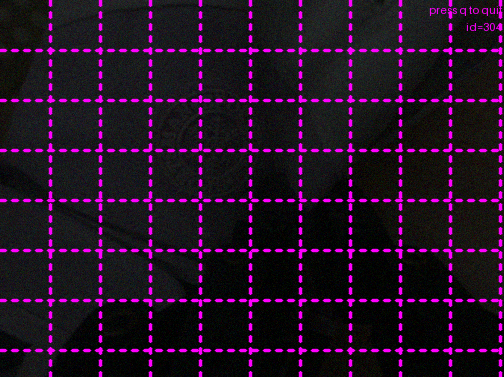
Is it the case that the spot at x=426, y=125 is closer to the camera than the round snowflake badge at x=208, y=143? no
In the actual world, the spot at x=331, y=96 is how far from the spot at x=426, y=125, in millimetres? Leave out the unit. 93
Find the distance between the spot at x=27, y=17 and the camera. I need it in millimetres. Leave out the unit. 216
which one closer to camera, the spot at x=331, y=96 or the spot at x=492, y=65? spot at x=331, y=96
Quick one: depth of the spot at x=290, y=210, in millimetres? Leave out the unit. 81
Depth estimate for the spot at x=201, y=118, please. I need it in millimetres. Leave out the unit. 83
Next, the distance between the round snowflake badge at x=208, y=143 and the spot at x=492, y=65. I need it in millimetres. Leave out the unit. 159
